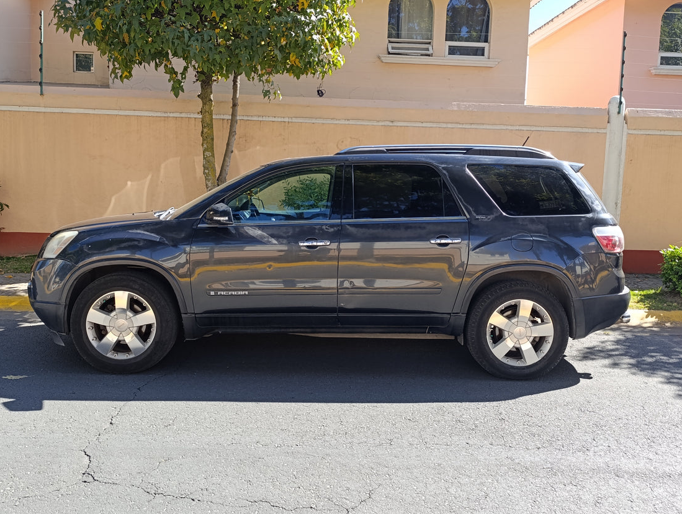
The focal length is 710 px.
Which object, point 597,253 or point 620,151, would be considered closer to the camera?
point 597,253

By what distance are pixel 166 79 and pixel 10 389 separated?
821cm

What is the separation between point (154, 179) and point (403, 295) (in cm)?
587

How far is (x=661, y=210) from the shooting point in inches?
405

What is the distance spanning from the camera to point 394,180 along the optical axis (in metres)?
5.79

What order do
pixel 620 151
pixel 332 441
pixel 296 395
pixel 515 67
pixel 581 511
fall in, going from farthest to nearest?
pixel 515 67 → pixel 620 151 → pixel 296 395 → pixel 332 441 → pixel 581 511

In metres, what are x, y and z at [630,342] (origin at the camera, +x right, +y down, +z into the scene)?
(2.86, 0.85, 7.04)

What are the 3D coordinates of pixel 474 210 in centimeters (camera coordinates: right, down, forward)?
(107, -38, 567)

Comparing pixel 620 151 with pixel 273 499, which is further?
pixel 620 151

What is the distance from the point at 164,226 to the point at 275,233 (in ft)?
2.96

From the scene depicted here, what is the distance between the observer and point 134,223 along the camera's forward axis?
570cm

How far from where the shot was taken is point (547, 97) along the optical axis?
18899mm

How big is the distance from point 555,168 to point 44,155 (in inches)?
296

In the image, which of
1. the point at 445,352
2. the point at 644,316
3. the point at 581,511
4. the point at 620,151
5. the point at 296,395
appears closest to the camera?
the point at 581,511

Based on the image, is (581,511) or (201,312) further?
(201,312)

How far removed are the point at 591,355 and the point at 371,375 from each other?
220 cm

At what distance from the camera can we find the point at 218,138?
10217mm

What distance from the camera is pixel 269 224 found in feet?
18.4

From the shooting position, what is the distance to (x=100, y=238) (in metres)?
5.61

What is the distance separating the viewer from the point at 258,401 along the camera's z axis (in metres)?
5.14

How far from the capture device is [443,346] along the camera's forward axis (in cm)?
671

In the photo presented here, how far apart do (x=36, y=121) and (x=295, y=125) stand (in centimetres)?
375

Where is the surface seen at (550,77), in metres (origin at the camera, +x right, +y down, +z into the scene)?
(5.57, -4.75, 18.63)
